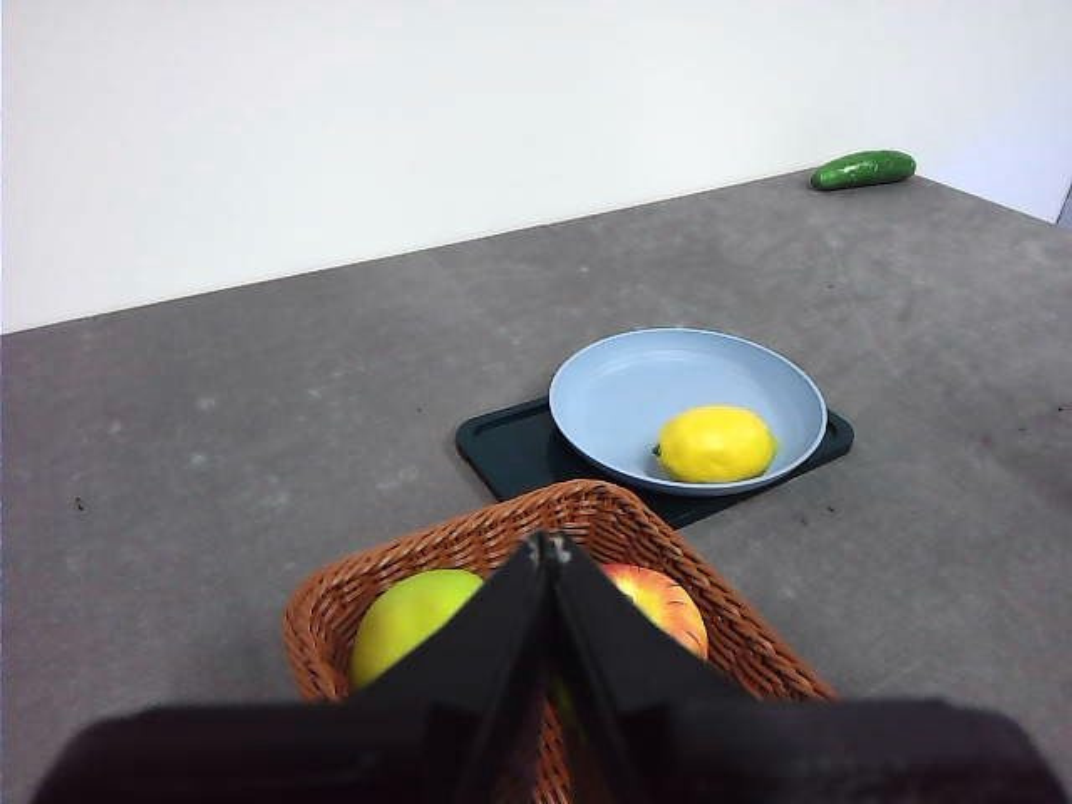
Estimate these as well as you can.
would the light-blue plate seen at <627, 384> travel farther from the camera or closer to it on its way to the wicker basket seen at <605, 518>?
Closer.
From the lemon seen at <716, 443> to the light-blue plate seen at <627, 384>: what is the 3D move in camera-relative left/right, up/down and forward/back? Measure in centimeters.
4.1cm to the left, then 4.1cm up, then 14.4cm forward.
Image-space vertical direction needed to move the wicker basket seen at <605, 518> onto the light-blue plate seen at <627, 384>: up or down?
Up.
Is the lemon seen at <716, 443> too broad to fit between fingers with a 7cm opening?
No.
